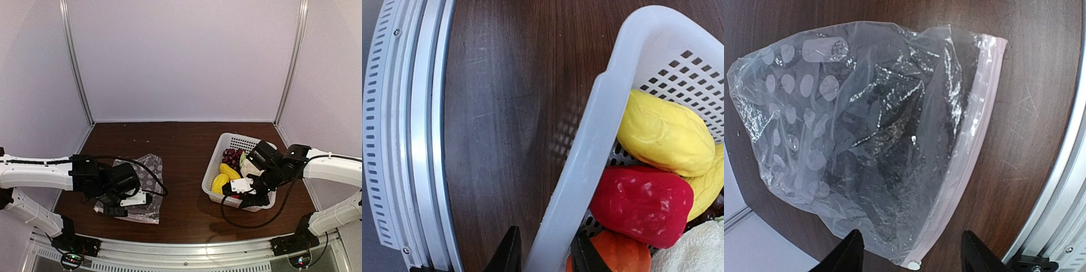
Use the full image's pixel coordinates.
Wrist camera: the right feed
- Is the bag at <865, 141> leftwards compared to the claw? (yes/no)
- Yes
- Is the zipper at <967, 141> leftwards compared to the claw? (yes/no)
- No
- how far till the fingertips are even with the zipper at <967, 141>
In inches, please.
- 2.0in more.
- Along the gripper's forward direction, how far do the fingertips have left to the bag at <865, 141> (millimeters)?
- Roughly 107mm.
